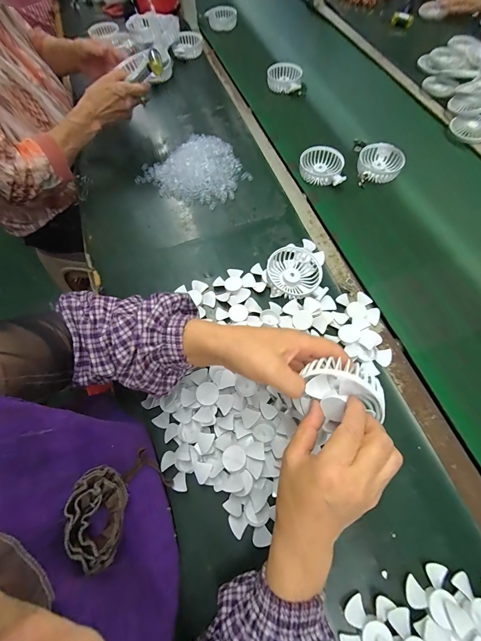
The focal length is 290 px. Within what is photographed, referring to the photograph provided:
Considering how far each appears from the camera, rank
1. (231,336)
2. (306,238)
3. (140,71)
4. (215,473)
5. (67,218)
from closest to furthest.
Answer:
(231,336) < (215,473) < (306,238) < (140,71) < (67,218)

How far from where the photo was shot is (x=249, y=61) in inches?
39.96

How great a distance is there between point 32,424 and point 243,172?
61.0 centimetres

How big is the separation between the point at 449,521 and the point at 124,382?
0.43 meters

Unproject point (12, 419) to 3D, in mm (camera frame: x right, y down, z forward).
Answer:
(-164, 71, 206)

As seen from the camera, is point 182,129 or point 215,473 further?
point 182,129

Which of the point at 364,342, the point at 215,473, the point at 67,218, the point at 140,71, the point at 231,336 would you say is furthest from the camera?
the point at 67,218

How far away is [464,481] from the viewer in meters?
0.38

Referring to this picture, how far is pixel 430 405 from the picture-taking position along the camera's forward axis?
0.42 m

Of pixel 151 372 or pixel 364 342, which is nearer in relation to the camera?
pixel 151 372

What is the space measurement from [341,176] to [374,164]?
3.92 inches

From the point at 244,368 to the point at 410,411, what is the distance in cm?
28.5

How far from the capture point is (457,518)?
358 mm

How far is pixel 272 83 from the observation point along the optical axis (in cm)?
81.2

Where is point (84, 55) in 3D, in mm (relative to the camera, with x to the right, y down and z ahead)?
(-378, -643, 698)

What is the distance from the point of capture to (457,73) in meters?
0.79

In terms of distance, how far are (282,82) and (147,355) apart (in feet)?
2.90

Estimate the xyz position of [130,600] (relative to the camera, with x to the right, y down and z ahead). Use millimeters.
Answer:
(-95, 241, 247)

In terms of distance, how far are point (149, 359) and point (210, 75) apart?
949mm

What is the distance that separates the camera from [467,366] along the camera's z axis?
1.612 ft

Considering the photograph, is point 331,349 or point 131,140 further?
point 131,140

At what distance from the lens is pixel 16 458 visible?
0.665 ft

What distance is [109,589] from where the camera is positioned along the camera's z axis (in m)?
0.23
